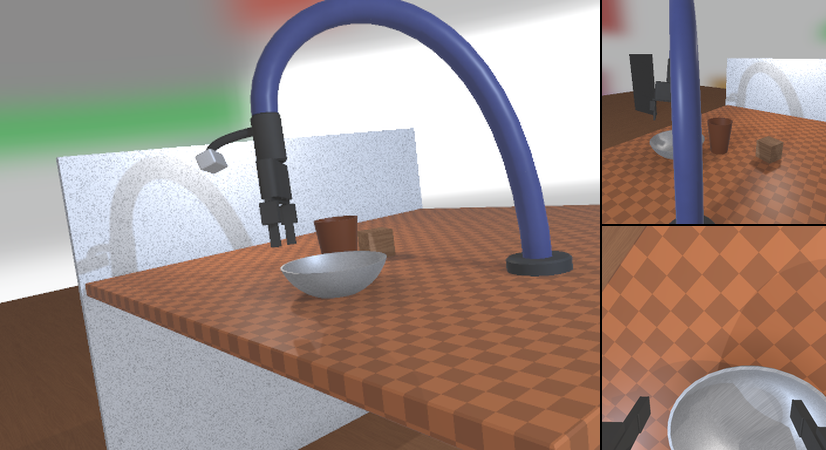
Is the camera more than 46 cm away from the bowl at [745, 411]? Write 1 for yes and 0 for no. 0
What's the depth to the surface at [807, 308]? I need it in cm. 19.8
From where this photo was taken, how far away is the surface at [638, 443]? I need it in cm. 28.9
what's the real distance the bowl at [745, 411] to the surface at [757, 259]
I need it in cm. 15.9
